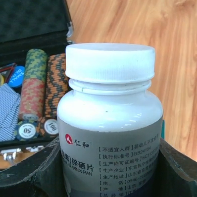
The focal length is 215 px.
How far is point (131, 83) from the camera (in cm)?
8.0
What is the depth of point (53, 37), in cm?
41.4
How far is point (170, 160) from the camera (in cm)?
9.5
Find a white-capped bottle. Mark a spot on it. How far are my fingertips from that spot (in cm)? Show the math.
Where the fingertips would meet: pixel (111, 136), depth: about 14.9 cm
White-capped bottle: pixel (110, 133), depth: about 8.0 cm
Forward = object depth - fingertip depth = 8.0 - 14.9 = -6.9 cm
Right of the fingertips: about 0.0 cm
Down from the fingertips: about -0.9 cm
Straight-line distance = sqrt(forward^2 + right^2 + down^2) = sqrt((-6.9)^2 + 0.0^2 + (-0.9)^2) = 7.0 cm
